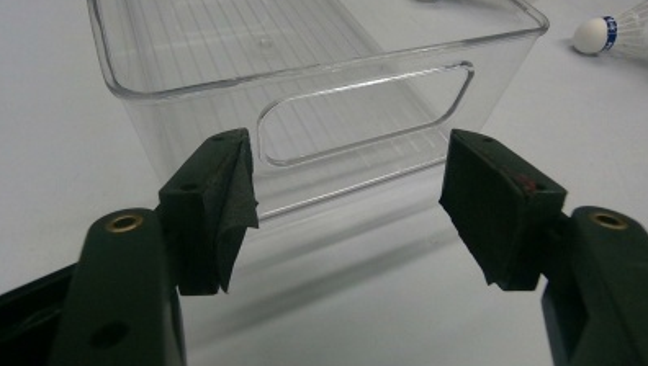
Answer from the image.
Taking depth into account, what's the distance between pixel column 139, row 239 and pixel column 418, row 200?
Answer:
It comes to 13.4 centimeters.
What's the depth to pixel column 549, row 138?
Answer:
That's 21.4 centimeters.
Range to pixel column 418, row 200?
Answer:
Somewhere near 17.5 centimeters.
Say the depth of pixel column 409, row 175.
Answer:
I'd estimate 18.3 centimeters.
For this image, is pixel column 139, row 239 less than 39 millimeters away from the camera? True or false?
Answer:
false
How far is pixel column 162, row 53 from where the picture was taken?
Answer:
Somewhere near 22.0 centimeters.
